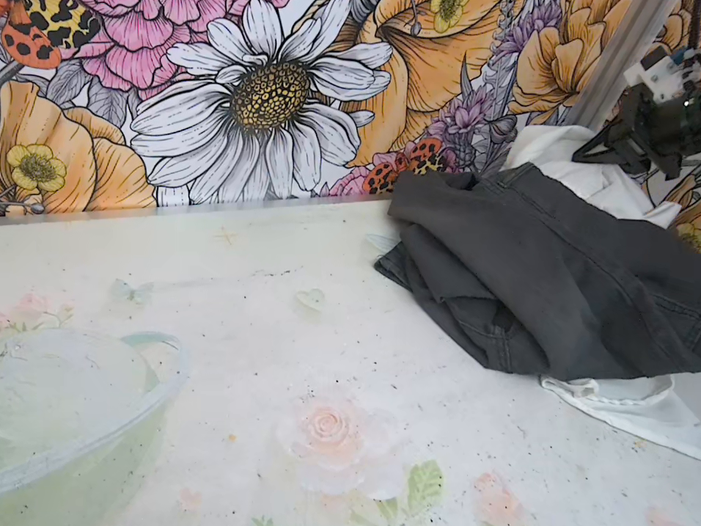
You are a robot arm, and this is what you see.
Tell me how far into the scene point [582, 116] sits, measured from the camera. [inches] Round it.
around 36 in
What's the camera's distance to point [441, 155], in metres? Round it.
around 0.84 m
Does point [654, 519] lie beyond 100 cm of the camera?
no
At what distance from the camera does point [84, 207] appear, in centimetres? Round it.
around 59 cm
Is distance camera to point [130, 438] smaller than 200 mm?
no
